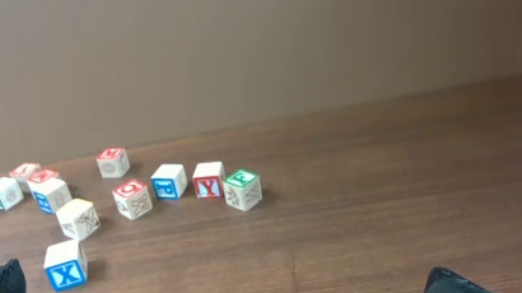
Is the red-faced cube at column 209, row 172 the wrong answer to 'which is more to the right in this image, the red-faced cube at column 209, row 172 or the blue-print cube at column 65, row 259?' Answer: no
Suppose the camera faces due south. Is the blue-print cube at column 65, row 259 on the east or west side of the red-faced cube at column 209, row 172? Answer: east
